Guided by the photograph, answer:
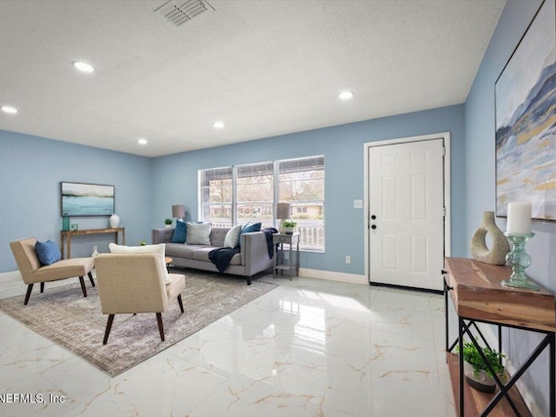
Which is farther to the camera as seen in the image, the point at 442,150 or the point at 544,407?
the point at 442,150

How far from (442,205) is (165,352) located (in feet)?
11.7

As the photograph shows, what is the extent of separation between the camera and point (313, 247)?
14.9 ft

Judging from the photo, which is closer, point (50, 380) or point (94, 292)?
point (50, 380)

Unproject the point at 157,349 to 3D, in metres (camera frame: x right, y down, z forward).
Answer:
(-0.99, 1.16, 2.13)

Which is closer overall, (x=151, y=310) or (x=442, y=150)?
(x=151, y=310)

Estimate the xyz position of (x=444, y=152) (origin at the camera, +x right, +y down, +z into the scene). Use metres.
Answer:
(2.16, -0.72, 3.50)

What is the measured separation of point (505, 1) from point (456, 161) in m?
2.01

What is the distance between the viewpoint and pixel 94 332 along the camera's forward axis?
241 centimetres

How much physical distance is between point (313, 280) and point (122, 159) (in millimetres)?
4931

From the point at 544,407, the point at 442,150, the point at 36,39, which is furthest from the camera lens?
the point at 442,150

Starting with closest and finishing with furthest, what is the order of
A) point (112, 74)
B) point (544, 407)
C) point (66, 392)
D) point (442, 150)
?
1. point (544, 407)
2. point (66, 392)
3. point (112, 74)
4. point (442, 150)

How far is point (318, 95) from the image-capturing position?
3.07m

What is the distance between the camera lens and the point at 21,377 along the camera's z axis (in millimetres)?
1764

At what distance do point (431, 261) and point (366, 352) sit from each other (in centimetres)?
203

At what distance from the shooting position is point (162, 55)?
220cm

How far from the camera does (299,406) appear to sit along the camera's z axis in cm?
153

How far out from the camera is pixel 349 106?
3.45 m

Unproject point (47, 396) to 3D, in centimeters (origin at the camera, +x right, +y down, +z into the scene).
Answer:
(-144, 118, 160)

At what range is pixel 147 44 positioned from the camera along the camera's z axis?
2.05m

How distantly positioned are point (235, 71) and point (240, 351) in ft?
8.19

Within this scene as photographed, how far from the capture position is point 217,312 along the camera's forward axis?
289cm

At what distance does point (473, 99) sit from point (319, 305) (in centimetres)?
279
